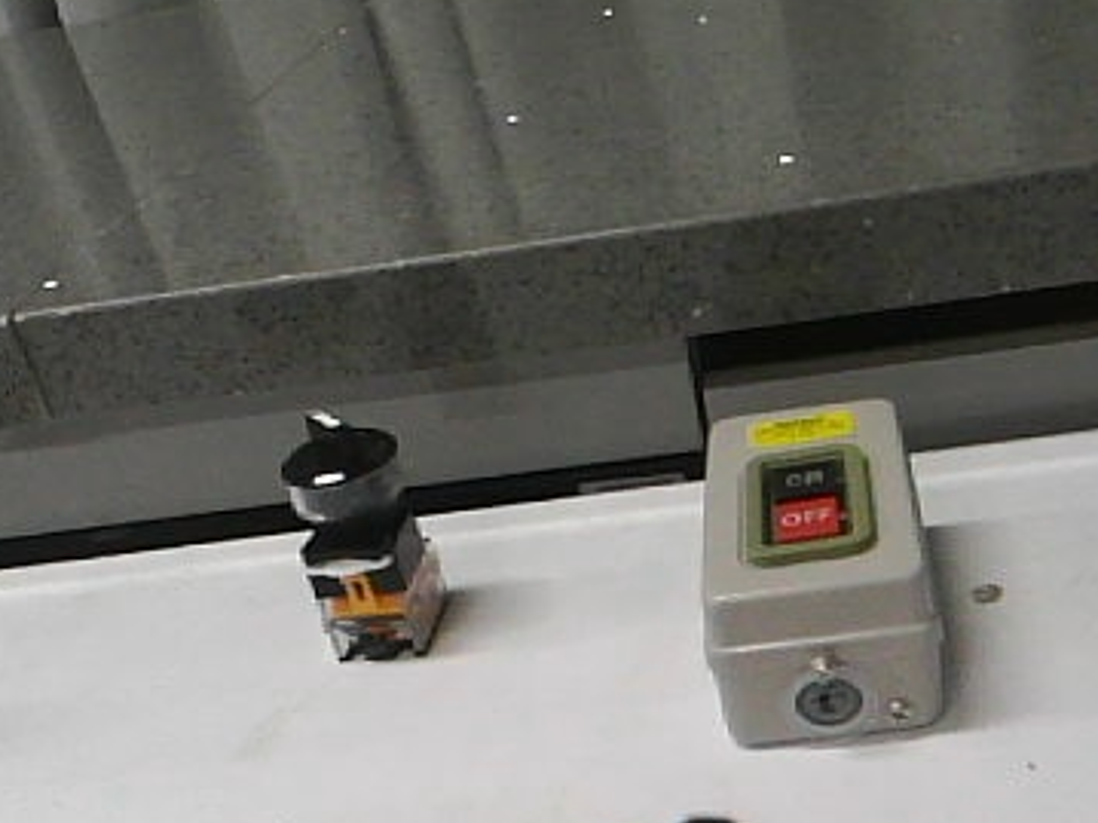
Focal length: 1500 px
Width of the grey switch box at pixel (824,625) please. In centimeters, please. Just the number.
5.6
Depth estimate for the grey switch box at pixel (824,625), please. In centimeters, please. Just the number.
37.1
